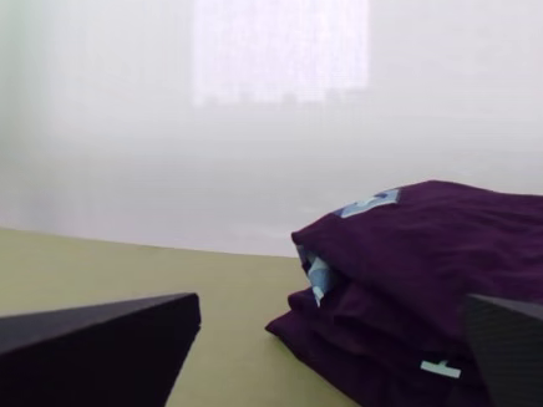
Find a dark shirt. Give the pixel, then the depth in cm. (Use 'can't see it' if it's out of view.) (x=507, y=249), 23 cm
What distance is pixel (x=315, y=360) from the camera at? No need to be exact. Around 32 cm.
